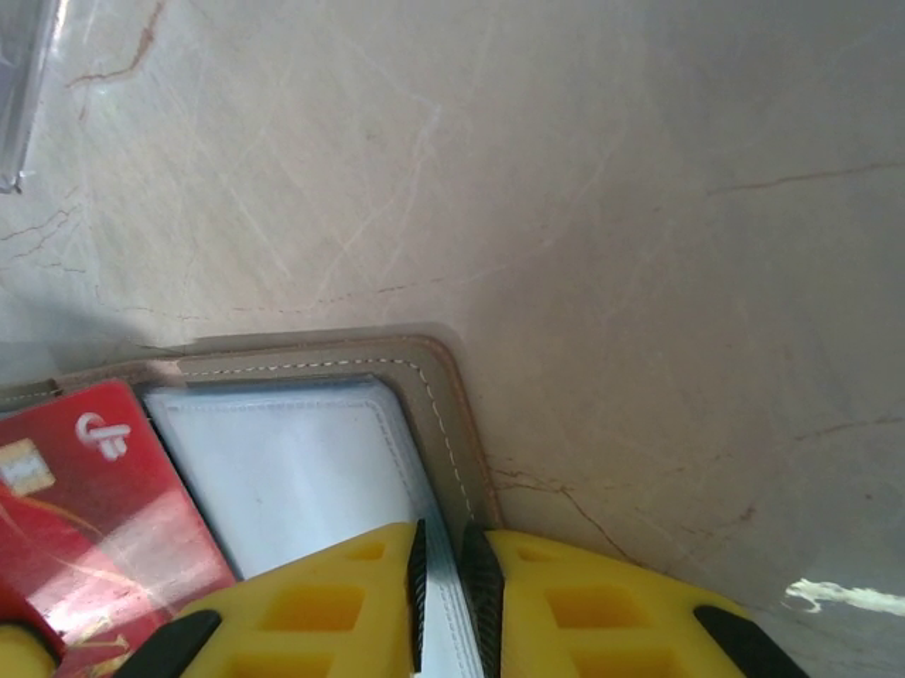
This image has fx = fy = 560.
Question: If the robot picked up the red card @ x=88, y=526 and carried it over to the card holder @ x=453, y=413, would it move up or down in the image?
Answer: up

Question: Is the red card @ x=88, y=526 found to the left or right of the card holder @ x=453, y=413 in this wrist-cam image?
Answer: left

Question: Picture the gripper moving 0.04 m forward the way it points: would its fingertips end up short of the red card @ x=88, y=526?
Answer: no

